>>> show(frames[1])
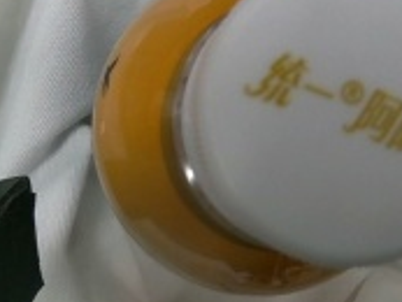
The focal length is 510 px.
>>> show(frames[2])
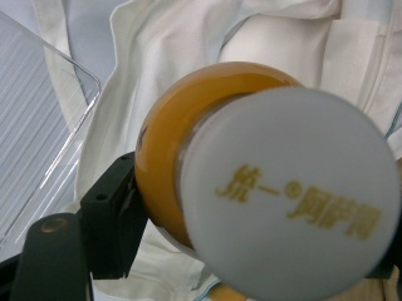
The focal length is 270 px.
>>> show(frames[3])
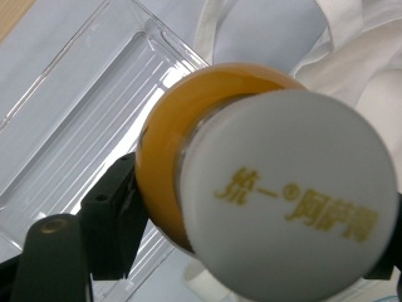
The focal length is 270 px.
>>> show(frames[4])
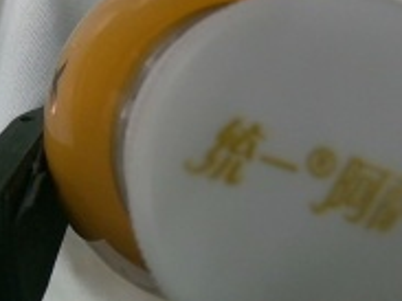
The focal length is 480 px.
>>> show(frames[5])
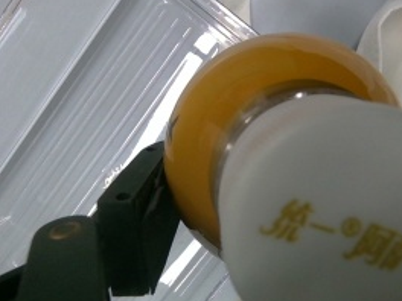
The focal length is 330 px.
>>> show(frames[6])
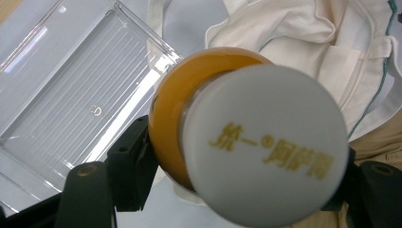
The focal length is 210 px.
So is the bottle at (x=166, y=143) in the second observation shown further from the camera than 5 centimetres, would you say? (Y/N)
Y

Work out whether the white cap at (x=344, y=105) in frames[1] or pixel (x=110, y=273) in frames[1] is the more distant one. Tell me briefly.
That would be pixel (x=110, y=273) in frames[1].

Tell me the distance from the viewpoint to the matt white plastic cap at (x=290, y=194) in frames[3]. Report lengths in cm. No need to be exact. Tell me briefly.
About 5 centimetres.

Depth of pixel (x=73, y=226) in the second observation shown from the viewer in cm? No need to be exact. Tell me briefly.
It's roughly 7 centimetres from the lens.

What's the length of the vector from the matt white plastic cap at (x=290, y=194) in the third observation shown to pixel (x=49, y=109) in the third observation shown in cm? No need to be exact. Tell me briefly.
That's roughly 28 centimetres.

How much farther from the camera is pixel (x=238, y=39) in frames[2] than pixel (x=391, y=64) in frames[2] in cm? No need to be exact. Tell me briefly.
6 centimetres.

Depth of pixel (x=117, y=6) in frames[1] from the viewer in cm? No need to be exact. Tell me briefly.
15 centimetres from the camera.

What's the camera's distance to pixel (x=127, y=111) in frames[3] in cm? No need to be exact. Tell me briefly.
Approximately 28 centimetres.

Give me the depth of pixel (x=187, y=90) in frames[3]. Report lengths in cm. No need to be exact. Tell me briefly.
Close to 8 centimetres.

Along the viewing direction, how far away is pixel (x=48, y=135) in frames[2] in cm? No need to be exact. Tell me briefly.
That's 26 centimetres.

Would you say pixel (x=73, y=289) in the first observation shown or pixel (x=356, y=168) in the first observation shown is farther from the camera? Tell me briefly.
Pixel (x=73, y=289) in the first observation shown is deeper.

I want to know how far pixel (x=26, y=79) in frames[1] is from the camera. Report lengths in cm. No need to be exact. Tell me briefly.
Close to 14 centimetres.

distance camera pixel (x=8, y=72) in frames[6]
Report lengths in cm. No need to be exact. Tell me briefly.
Looks like 28 centimetres.

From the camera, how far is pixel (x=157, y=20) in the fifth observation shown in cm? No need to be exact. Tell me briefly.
I'd estimate 23 centimetres.

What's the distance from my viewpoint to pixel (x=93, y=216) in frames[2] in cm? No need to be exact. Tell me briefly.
Roughly 7 centimetres from the viewpoint.

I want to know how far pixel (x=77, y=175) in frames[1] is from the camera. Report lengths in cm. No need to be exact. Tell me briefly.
14 centimetres, roughly.

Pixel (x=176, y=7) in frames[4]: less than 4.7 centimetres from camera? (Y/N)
N

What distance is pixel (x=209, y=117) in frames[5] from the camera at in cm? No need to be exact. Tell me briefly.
8 centimetres.

